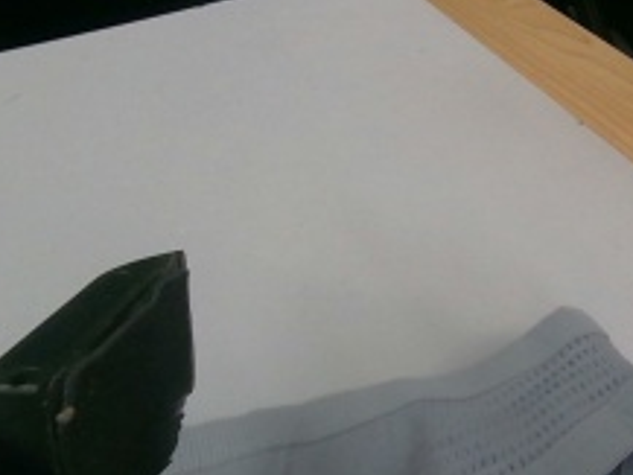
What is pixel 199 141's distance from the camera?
30.5 centimetres

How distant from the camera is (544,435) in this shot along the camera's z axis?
175mm

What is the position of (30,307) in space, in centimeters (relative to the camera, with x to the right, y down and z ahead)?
(-10.3, 2.6, 24.0)

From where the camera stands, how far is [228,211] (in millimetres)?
271

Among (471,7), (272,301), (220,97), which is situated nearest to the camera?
(272,301)

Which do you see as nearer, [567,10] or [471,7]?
[471,7]

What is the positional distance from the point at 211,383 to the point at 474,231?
0.119 metres

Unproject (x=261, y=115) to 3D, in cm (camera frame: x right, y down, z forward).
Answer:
(-2.6, -6.0, 31.7)

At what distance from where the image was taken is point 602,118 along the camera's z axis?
334 mm

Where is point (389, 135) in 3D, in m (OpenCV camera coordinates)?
(0.036, -0.049, 0.302)

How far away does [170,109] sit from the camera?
1.058 feet

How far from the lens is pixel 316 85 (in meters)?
0.332

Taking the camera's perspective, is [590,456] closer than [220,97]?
Yes

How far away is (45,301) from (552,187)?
210 millimetres

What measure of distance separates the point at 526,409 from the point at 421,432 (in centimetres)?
3.2

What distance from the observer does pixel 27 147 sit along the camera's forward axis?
12.01 inches

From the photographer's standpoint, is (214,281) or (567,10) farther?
(567,10)

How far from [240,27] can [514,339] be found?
252 millimetres

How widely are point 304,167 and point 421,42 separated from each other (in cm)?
12.5

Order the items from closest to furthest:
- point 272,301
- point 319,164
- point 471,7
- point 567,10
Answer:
point 272,301 < point 319,164 < point 471,7 < point 567,10

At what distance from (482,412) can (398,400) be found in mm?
26

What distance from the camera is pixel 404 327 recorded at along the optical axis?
0.737 feet

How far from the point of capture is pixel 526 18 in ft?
1.345
